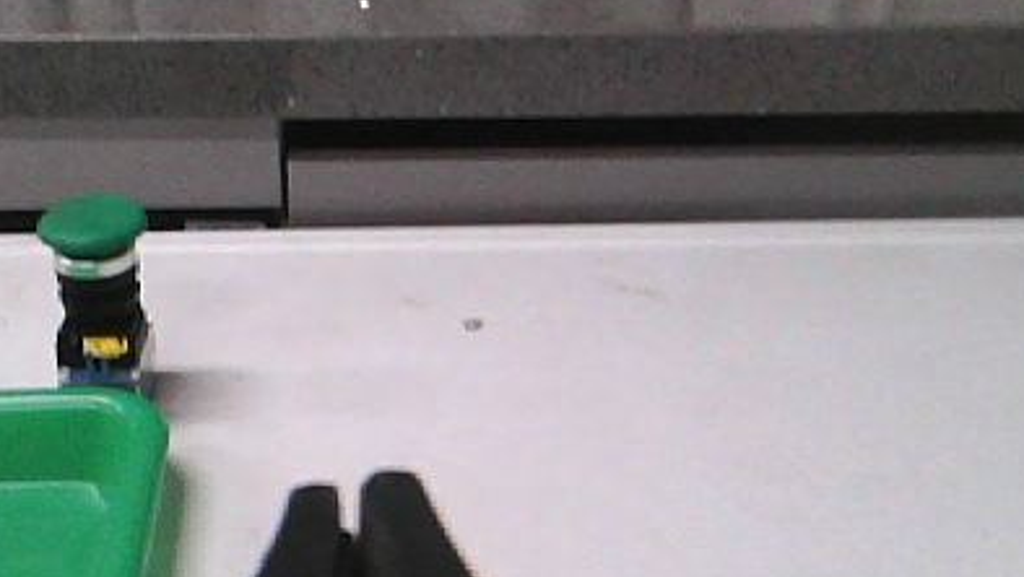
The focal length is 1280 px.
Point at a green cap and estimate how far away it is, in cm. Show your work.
Pixel: (89, 224)
Edges: (37, 227), (144, 227)
Span in the image = 144 − 37 = 107 px
True span ≈ 3.6 cm
Depth = focal length × true span ÷ span in the image = 1280 × 3.6 ÷ 107 = 43.1 cm
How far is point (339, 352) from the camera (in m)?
0.508
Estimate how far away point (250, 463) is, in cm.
44.3
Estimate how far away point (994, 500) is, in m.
0.421
